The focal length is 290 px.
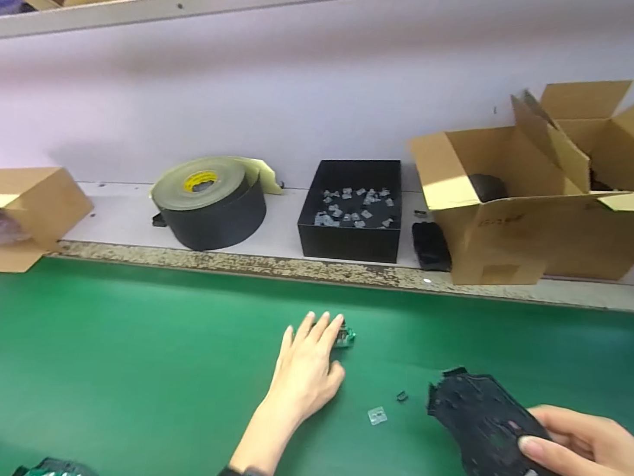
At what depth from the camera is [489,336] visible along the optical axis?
1.447 feet

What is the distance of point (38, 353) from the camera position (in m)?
0.48

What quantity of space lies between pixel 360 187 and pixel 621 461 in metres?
0.61

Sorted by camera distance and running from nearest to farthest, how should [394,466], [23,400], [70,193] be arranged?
[394,466] < [23,400] < [70,193]

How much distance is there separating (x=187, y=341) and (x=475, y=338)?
1.555 feet

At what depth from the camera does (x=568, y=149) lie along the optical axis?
0.37m

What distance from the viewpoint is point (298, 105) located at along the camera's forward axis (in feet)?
2.20

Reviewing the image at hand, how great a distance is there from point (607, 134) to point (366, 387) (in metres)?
0.61

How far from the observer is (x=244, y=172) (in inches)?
25.90

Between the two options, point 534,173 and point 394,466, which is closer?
point 394,466

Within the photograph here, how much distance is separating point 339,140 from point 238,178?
0.806 feet

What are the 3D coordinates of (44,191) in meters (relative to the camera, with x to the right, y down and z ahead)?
(-0.649, -0.111, 0.690)

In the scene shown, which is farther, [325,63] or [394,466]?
[325,63]

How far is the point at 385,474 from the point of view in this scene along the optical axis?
1.074 feet

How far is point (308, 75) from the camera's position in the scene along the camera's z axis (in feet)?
2.05

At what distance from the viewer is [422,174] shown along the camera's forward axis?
0.47 metres

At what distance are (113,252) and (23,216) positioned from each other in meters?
0.21

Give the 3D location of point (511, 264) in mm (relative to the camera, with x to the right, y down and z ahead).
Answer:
(316, 43, 470)

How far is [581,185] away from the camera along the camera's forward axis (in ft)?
1.23

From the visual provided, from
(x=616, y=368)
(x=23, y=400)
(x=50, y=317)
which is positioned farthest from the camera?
(x=616, y=368)

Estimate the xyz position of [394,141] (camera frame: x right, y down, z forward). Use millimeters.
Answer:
(171, -212, 637)

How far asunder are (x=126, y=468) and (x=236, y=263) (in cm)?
33.9

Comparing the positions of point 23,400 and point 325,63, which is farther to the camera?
point 325,63
